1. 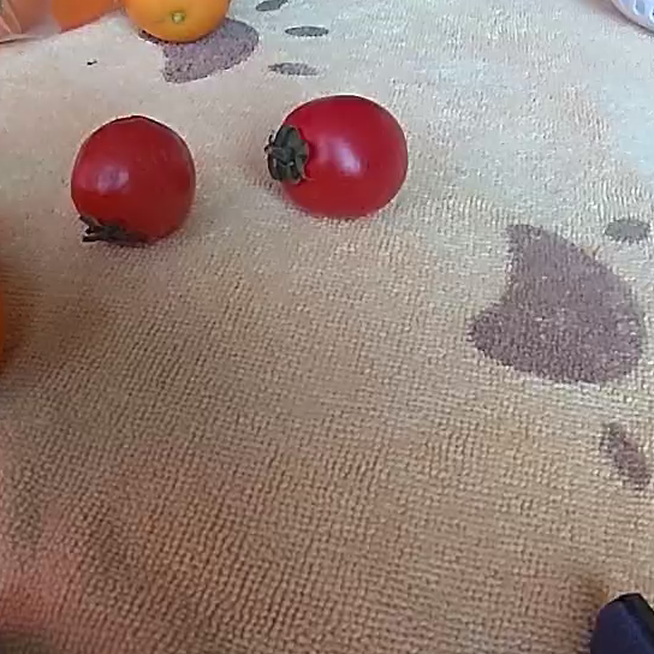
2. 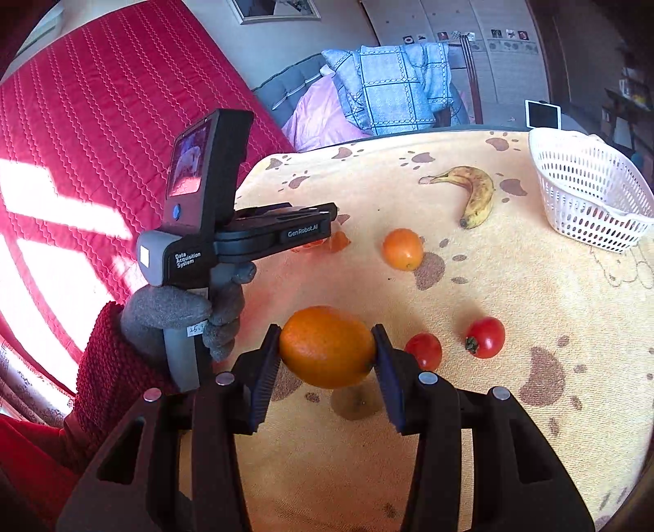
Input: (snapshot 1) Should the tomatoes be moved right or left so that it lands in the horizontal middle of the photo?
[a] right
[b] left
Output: a
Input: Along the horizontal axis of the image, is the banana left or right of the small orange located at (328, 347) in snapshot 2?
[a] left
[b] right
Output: b
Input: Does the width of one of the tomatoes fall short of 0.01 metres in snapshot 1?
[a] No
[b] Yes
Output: a
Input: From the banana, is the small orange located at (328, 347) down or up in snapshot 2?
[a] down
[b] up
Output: a
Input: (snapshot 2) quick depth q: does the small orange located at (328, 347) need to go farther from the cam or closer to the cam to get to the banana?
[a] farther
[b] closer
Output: a
